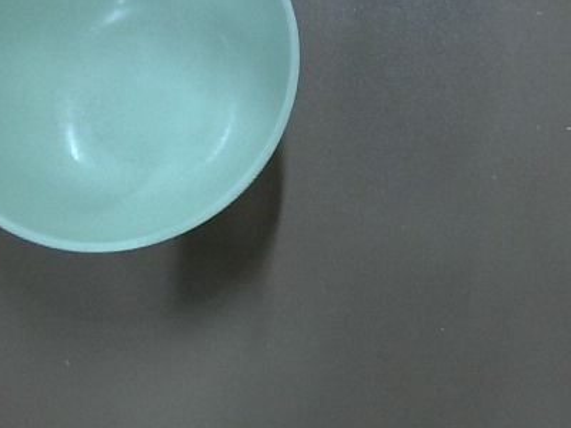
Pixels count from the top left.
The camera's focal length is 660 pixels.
Give me the range from the camera to pixel (530, 293). 265 mm.
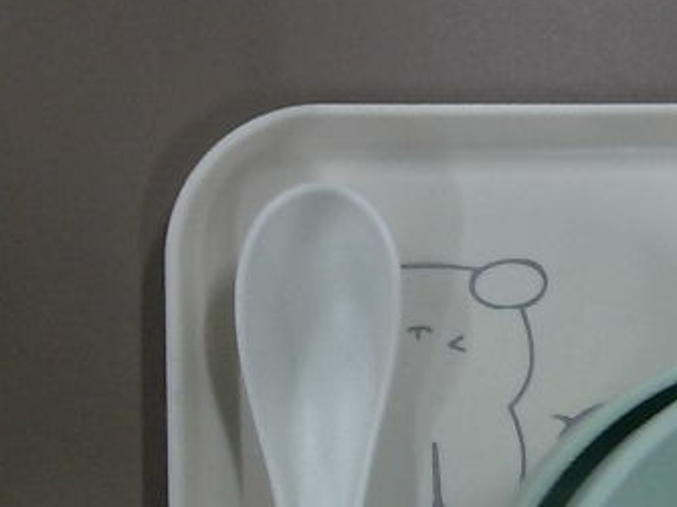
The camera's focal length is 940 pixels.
Give me the range from the camera to pixel (205, 291). 216 mm.
